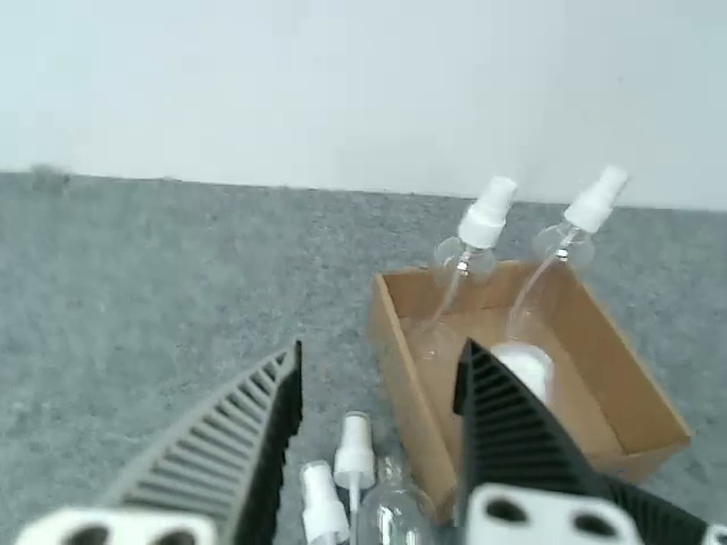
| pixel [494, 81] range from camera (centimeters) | 45 |
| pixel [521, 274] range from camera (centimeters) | 40 |
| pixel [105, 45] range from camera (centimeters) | 41 |
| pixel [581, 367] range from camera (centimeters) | 39 |
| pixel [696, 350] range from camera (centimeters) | 41 |
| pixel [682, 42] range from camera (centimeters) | 43 |
